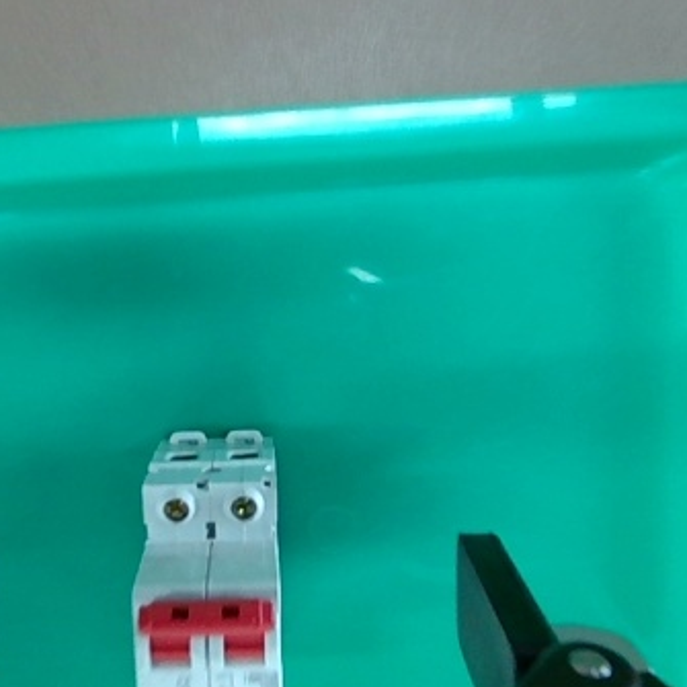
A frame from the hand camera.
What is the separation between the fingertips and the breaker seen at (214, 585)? Measured from the fingertips, the breaker seen at (214, 585) is 3.2 centimetres away.
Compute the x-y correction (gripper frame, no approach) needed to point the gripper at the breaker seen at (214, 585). To line the gripper up with the breaker seen at (214, 585) in its own frame, it should move 0.4 centimetres to the left and 2.1 centimetres down.
